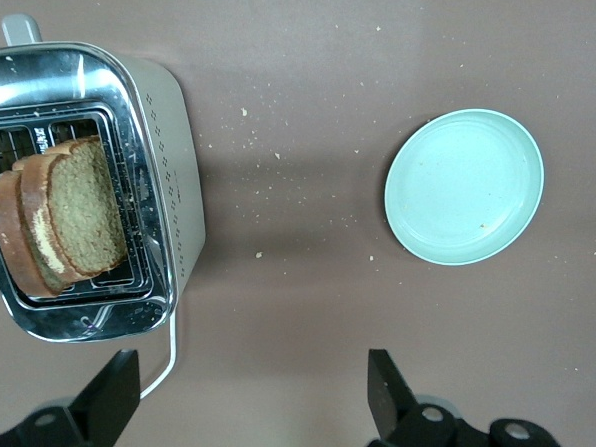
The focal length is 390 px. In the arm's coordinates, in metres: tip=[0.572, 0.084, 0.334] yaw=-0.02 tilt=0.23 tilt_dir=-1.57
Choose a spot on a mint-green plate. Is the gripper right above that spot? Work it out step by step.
Mint-green plate: at (463, 189)
Going straight down, the gripper lands at: (268, 176)
Offset right in the picture ≈ 0.249 m
Offset up in the picture ≈ -0.022 m
Picture right, in the arm's axes = (cos(yaw), sin(yaw)) = (cos(-0.02), sin(-0.02)) = (1.000, -0.020)
Picture up, in the arm's axes = (-sin(yaw), cos(yaw)) = (0.020, 1.000)
Move = offset right × picture right + offset up × picture up = 0.249 × (1.000, -0.020) + (-0.022) × (0.020, 1.000) = (0.249, -0.027) m
Target = tip + move = (0.572, 0.084) + (0.249, -0.027) = (0.821, 0.057) m
Length of the move = √(0.249² + (-0.027)²) = 0.250 m
Lined up (within 0.02 m)? 0.250 ≥ 0.02, so no
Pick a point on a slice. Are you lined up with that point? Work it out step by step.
Slice: at (32, 276)
Going straight down, the gripper lands at: (268, 176)
Offset right in the picture ≈ -0.168 m
Offset up in the picture ≈ -0.017 m
Picture right, in the arm's axes = (cos(yaw), sin(yaw)) = (cos(-0.02), sin(-0.02)) = (1.000, -0.020)
Picture up, in the arm's axes = (-sin(yaw), cos(yaw)) = (0.020, 1.000)
Move = offset right × picture right + offset up × picture up = -0.168 × (1.000, -0.020) + (-0.017) × (0.020, 1.000) = (-0.168, -0.014) m
Target = tip + move = (0.572, 0.084) + (-0.168, -0.014) = (0.404, 0.070) m
Length of the move = √((-0.168)² + (-0.014)²) = 0.169 m
Lined up (within 0.02 m)? 0.169 ≥ 0.02, so no
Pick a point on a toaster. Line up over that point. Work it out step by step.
Toaster: at (32, 94)
Going straight down, the gripper lands at: (268, 176)
Offset right in the picture ≈ -0.167 m
Offset up in the picture ≈ 0.108 m
Picture right, in the arm's axes = (cos(yaw), sin(yaw)) = (cos(-0.02), sin(-0.02)) = (1.000, -0.020)
Picture up, in the arm's axes = (-sin(yaw), cos(yaw)) = (0.020, 1.000)
Move = offset right × picture right + offset up × picture up = -0.167 × (1.000, -0.020) + 0.108 × (0.020, 1.000) = (-0.165, 0.111) m
Target = tip + move = (0.572, 0.084) + (-0.165, 0.111) = (0.407, 0.195) m
Length of the move = √((-0.165)² + 0.111²) = 0.199 m
Lined up to begin with (within 0.02 m)? 0.199 ≥ 0.02, so no
